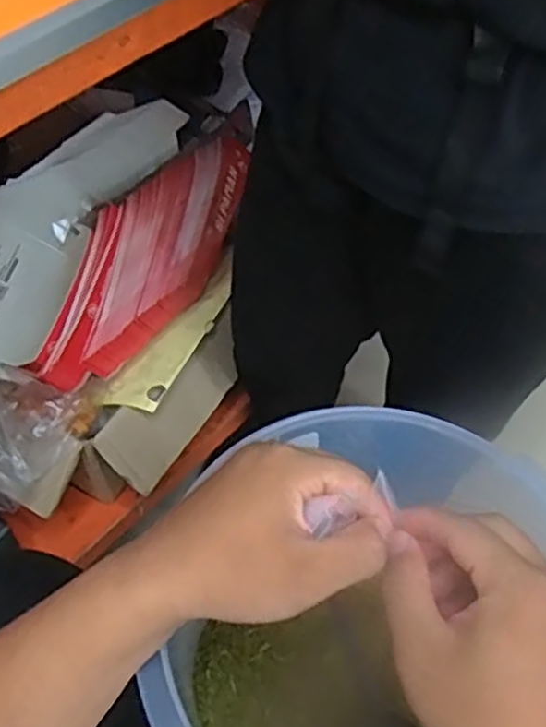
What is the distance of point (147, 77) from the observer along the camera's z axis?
1.198 metres

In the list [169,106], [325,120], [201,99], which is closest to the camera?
[325,120]

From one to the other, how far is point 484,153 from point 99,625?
386 mm

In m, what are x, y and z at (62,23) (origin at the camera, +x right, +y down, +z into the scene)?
(-0.137, -0.221, 0.461)

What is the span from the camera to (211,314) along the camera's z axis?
0.990 metres

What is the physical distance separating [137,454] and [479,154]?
58.8 centimetres

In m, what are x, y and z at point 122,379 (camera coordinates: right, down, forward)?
(-0.195, 0.021, 0.921)

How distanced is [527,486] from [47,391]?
63.6 cm

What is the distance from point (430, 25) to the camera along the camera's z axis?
0.471m

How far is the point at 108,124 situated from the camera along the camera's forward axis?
106.2 centimetres

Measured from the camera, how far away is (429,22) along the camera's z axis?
0.470 metres

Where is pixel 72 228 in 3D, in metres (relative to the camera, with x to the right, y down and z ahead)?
(-0.278, -0.187, 0.983)

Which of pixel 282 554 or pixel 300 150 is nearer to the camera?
pixel 282 554

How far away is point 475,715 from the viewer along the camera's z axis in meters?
0.304

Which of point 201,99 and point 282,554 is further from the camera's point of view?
point 201,99

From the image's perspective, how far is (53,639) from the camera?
1.074 ft

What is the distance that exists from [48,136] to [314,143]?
2.018ft

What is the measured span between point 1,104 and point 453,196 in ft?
1.022

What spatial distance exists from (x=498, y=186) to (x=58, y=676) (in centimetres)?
41.2

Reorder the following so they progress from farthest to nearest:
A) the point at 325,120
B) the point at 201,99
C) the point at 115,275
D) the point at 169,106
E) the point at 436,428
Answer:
the point at 201,99, the point at 169,106, the point at 115,275, the point at 325,120, the point at 436,428

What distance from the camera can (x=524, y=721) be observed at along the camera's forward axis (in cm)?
29.9

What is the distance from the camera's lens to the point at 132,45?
0.504 meters

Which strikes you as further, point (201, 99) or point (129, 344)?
point (201, 99)
